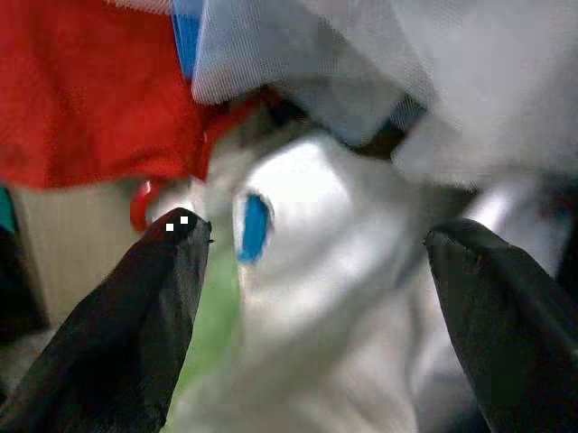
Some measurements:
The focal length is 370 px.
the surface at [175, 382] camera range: 8.0 centimeters
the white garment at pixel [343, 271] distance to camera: 18.6 centimeters
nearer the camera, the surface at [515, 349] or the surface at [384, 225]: The surface at [515, 349]
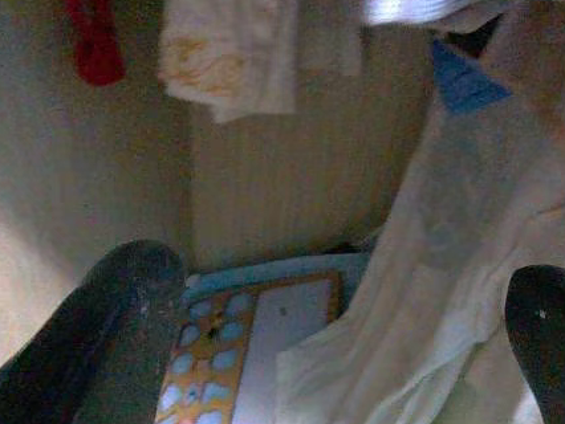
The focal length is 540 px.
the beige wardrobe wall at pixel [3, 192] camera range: 34.2 centimeters
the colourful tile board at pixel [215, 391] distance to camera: 55.0 centimeters
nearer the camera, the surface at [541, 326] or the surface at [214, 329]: The surface at [541, 326]
